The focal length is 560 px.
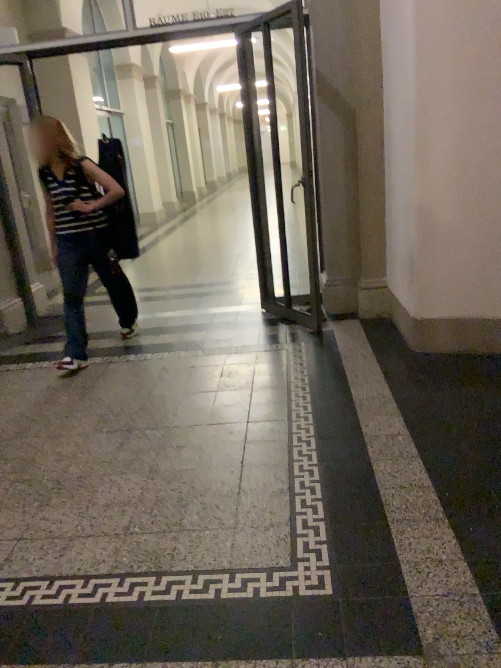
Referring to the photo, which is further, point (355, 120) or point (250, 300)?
point (250, 300)

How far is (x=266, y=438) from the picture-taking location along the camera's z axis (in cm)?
258

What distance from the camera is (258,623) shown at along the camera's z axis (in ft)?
5.20

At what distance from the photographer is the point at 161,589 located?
174 centimetres

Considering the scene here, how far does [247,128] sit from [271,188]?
496mm

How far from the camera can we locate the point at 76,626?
1.64 meters

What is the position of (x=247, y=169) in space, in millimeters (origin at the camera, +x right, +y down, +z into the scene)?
(-12, -1248, 4445)

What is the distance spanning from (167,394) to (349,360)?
1103mm

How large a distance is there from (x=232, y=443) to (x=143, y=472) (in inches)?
16.5

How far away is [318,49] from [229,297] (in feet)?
6.80

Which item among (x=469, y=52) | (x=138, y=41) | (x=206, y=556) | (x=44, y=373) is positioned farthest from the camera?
(x=138, y=41)

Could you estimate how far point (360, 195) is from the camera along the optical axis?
159 inches

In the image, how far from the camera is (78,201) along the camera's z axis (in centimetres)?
379

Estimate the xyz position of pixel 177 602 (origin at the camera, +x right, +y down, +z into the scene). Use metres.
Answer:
(-0.22, 0.84, 1.69)

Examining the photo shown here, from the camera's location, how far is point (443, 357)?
3.26 m

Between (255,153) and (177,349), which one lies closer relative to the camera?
(177,349)

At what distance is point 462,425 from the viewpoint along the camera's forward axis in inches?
98.3

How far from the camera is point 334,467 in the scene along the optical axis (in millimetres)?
2305

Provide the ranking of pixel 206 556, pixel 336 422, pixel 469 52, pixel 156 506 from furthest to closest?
pixel 469 52, pixel 336 422, pixel 156 506, pixel 206 556

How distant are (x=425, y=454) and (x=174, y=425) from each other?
120 cm

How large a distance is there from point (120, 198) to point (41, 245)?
0.96m

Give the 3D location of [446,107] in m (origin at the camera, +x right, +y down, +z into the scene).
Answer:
(1.04, -1.16, 2.95)
